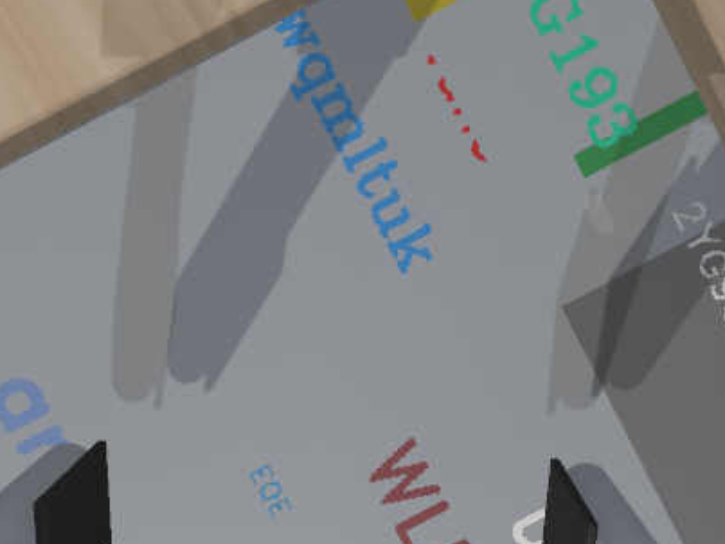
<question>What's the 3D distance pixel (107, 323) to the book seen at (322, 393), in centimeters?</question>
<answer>Approx. 4.1 centimeters</answer>
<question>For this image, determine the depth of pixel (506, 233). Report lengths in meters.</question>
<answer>Approx. 0.122 meters</answer>
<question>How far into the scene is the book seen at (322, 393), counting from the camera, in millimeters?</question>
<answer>Approx. 121 millimeters</answer>
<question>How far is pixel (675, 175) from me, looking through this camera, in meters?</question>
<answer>Approx. 0.122 meters</answer>
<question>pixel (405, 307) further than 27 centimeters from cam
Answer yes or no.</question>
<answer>No</answer>
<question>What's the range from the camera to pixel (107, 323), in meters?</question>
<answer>Approx. 0.122 meters</answer>
